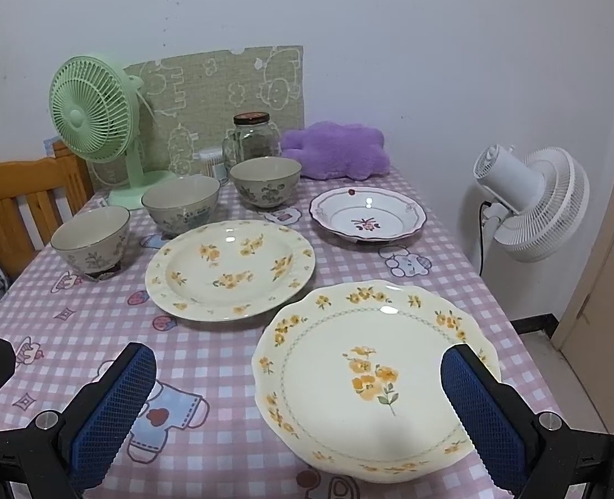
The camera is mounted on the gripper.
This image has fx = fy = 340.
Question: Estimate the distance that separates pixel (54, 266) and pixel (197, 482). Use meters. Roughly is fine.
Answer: I get 0.44 m.

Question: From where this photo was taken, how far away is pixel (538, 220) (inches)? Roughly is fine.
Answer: Close to 24 in.

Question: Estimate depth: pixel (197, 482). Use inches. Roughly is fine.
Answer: It's roughly 8 in from the lens.

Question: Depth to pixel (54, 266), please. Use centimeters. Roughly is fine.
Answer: It's 45 cm away.

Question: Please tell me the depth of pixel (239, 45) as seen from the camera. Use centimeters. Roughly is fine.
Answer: Estimated at 63 cm.

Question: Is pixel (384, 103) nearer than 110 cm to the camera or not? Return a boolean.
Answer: True

